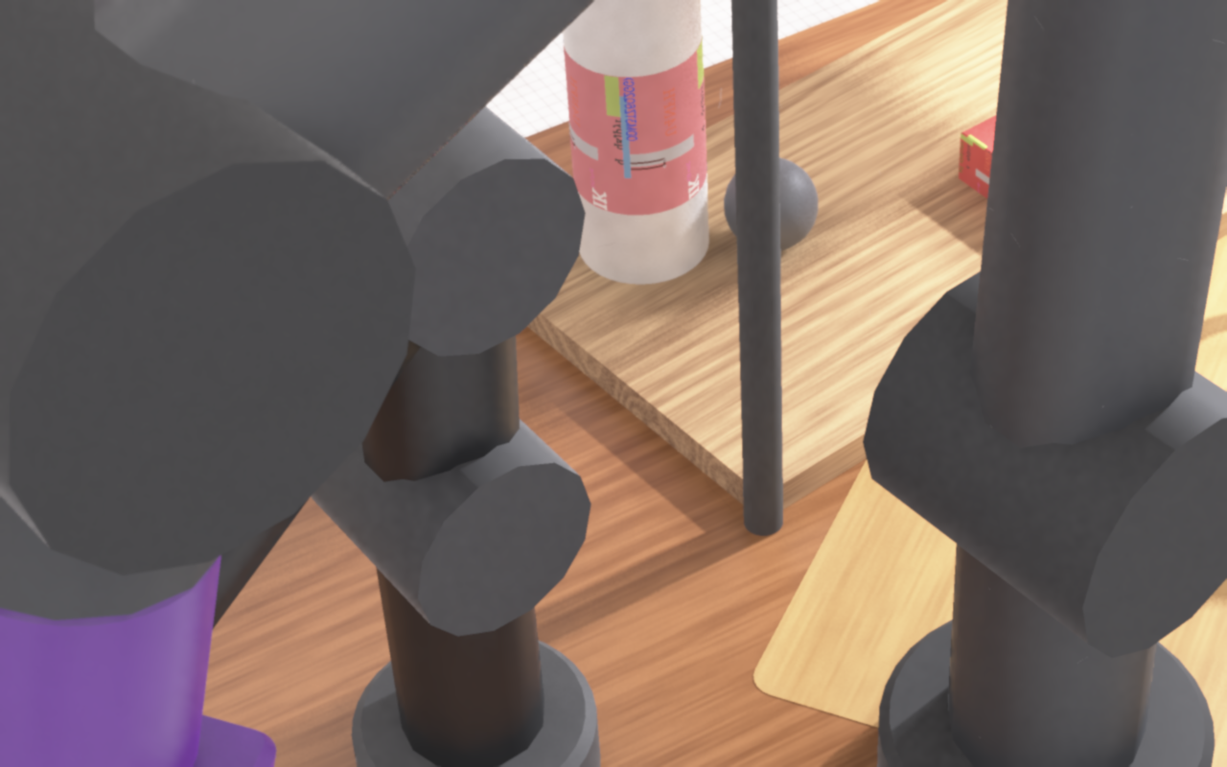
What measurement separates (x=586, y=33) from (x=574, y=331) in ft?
0.457

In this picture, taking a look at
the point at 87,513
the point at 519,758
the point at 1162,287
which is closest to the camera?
the point at 87,513

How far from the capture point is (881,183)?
1255 mm

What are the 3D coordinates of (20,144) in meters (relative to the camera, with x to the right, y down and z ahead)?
(-0.112, -0.045, 0.507)

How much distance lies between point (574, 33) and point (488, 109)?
30.0cm

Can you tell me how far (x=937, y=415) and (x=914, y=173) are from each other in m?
0.399

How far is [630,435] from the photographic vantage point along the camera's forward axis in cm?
116.1

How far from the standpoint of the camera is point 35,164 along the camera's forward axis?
1.651ft

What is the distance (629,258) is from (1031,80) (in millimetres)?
442

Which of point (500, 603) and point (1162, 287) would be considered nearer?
point (1162, 287)

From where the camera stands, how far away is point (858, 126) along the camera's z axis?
1.288m

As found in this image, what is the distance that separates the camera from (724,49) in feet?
9.287

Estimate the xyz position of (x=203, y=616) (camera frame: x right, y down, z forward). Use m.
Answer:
(-0.091, 0.052, 0.597)

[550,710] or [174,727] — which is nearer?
[174,727]

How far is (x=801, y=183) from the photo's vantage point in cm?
119.9

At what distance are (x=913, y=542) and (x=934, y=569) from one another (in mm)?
17

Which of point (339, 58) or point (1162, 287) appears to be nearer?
point (339, 58)

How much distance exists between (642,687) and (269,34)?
565 mm

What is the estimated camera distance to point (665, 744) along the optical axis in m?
1.034

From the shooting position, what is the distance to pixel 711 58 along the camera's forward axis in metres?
2.819

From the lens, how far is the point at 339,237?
20.65 inches

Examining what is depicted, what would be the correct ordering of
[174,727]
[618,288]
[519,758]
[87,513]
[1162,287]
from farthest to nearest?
[618,288], [519,758], [1162,287], [174,727], [87,513]

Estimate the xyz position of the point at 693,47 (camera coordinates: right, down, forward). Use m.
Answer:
(0.034, -0.143, 1.141)
